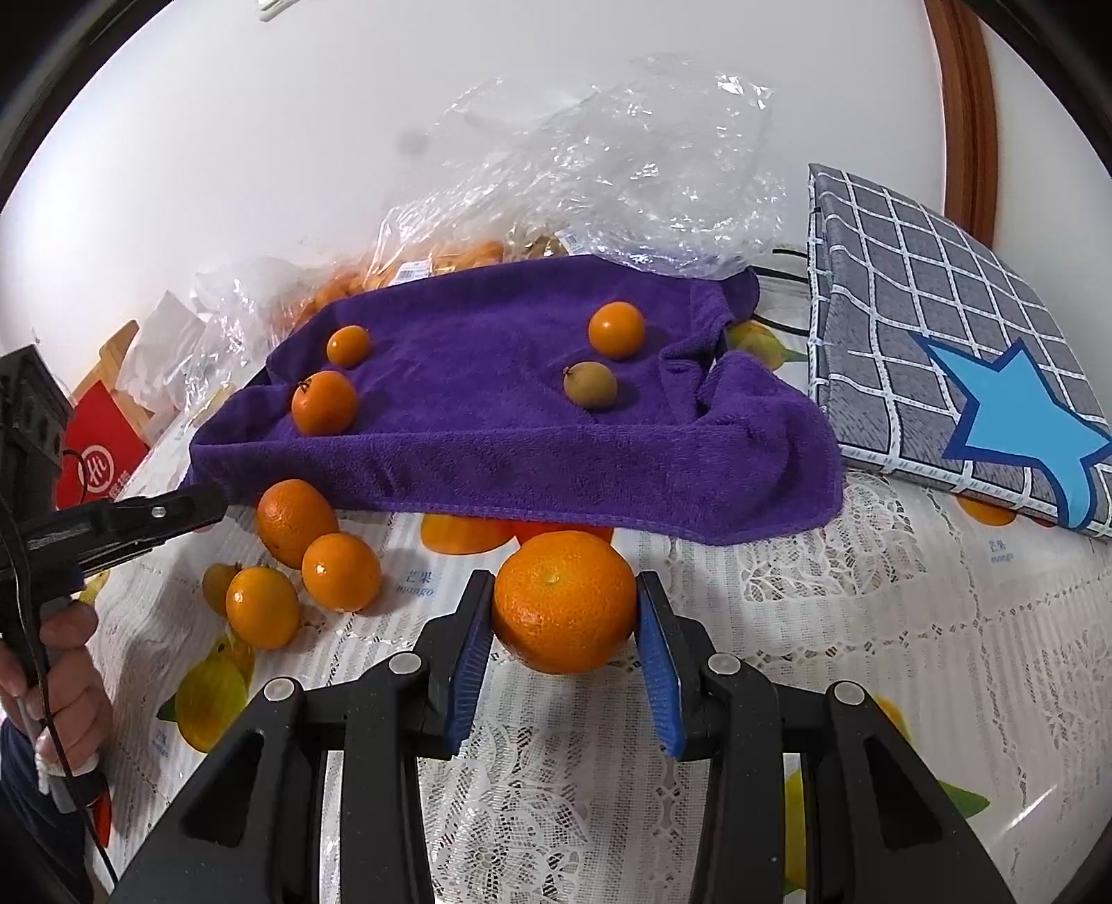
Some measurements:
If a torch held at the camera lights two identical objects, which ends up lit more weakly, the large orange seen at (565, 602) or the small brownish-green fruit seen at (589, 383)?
the small brownish-green fruit
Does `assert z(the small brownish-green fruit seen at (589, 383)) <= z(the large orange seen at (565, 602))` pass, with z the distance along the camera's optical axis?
no
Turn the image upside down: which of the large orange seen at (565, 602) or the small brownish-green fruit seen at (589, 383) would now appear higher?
the large orange
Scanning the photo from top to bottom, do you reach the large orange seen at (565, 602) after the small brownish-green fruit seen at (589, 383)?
yes
